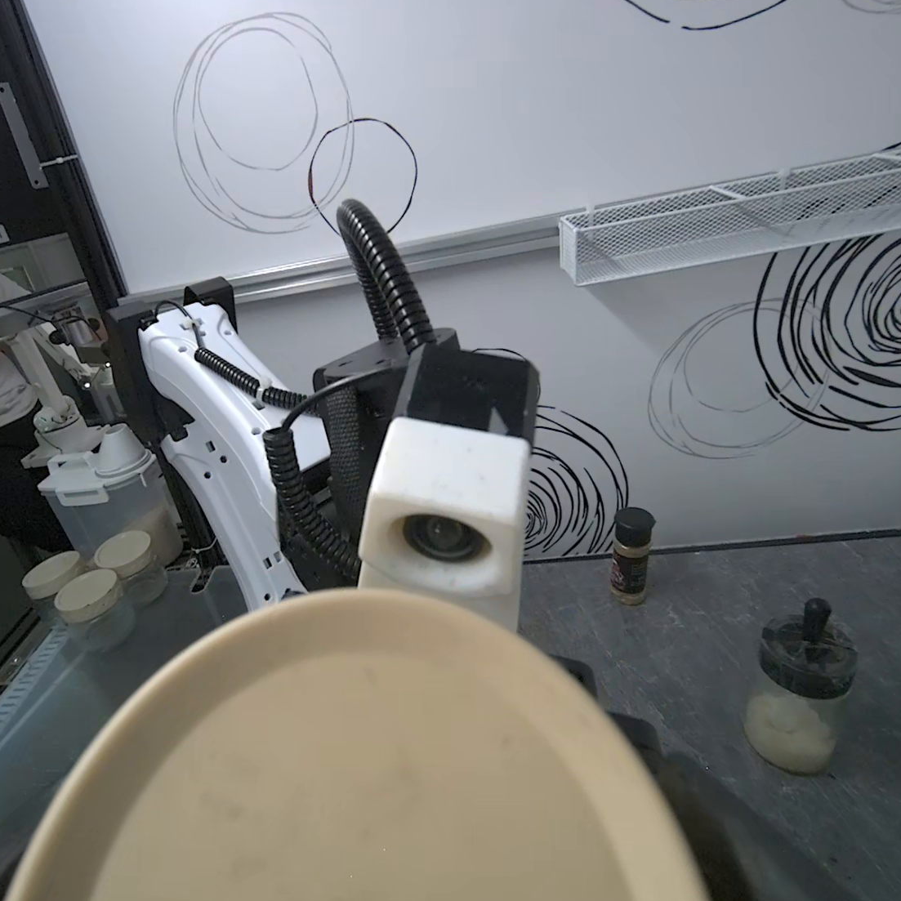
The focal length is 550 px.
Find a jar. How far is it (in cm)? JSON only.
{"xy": [91, 604], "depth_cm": 70.8}
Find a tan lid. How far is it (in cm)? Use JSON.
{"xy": [58, 569], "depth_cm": 78.0}
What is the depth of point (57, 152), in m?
0.62
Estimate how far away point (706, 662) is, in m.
0.56
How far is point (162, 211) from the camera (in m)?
0.65
